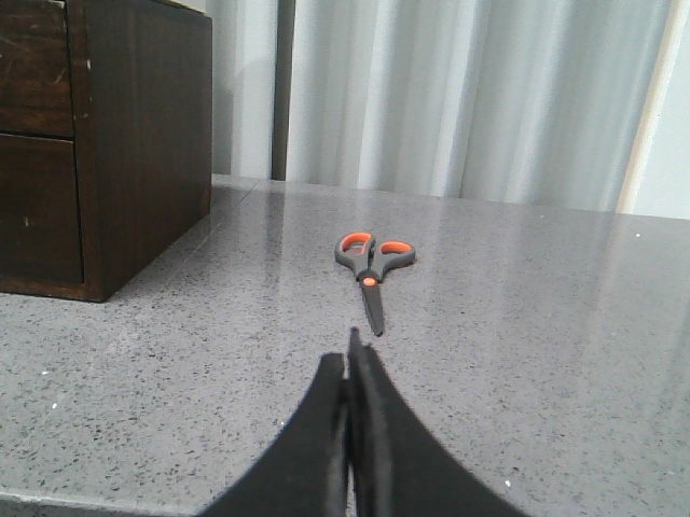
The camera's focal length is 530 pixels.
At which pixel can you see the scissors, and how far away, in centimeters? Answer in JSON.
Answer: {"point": [369, 268], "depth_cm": 47.7}
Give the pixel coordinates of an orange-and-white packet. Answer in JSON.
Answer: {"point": null}
